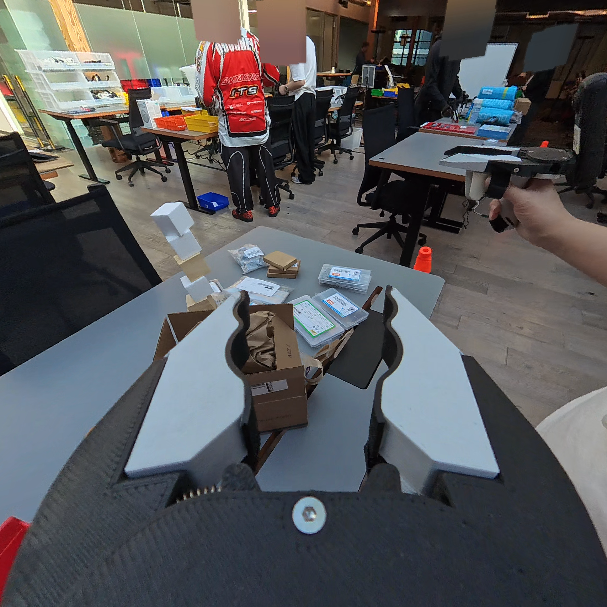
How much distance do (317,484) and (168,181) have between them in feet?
14.733

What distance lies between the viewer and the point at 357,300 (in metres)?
0.828

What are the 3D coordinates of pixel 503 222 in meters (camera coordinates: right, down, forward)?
(0.325, -0.131, 0.452)

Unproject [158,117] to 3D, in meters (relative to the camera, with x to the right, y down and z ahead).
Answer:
(-1.366, -1.755, 2.874)

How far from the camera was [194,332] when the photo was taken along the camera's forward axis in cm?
10.4

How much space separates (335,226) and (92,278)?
95.65 inches

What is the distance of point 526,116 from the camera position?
369.9cm

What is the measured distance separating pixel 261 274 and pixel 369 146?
169.6cm

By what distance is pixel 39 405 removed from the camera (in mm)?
588

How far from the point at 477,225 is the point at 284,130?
2314 millimetres

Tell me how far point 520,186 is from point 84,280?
1.032m

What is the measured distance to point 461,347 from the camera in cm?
166.9

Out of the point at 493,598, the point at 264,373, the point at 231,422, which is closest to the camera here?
the point at 493,598

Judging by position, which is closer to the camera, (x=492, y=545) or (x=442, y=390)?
(x=492, y=545)

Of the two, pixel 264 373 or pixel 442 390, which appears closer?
pixel 442 390

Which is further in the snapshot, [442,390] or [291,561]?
[442,390]

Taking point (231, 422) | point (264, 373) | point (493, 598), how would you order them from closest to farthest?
1. point (493, 598)
2. point (231, 422)
3. point (264, 373)

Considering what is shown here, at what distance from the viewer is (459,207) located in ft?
11.064

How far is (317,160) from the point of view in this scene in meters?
4.552

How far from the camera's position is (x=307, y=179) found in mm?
3910

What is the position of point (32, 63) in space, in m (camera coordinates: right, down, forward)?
(-2.889, -2.568, 3.351)

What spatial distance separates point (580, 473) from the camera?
0.316 m

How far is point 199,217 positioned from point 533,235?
10.458ft
